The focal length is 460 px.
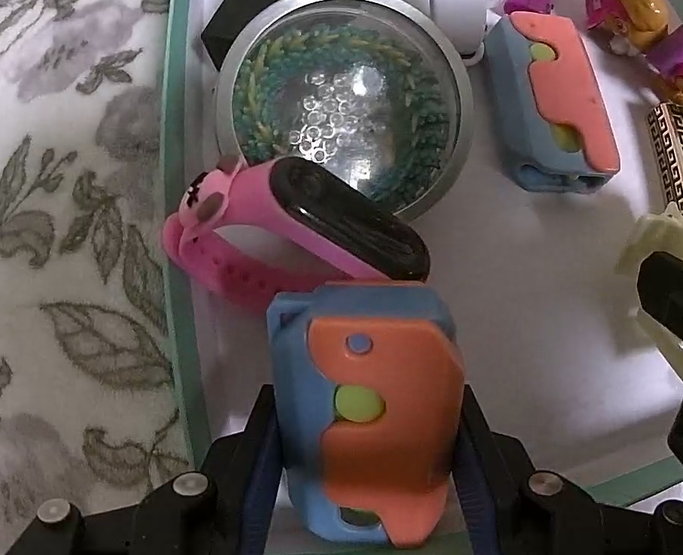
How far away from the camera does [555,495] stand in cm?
6.9

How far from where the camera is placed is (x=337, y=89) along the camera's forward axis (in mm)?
116

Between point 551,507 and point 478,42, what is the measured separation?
14.5 cm

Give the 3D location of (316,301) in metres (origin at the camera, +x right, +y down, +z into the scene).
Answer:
(-0.005, 0.005, 0.091)

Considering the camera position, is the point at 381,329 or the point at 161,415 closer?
the point at 381,329

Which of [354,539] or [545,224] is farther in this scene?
[545,224]

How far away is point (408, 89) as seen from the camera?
0.117m

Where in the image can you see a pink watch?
(289, 245)

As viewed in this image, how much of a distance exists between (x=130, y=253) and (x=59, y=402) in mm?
60

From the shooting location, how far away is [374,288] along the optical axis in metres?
0.096

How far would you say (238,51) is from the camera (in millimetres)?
106

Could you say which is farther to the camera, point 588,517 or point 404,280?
point 404,280

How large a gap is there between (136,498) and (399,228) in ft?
0.395

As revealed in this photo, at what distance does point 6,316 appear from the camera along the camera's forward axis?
0.480ft

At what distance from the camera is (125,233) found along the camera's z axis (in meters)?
0.152

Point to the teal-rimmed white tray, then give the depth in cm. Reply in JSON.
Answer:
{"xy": [183, 140], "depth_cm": 13.9}

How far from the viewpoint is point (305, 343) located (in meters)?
0.088

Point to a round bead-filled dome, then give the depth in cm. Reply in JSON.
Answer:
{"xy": [349, 102], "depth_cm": 11.7}

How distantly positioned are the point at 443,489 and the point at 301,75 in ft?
0.366

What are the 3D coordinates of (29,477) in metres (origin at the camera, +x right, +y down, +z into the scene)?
(-0.117, 0.074, 0.131)
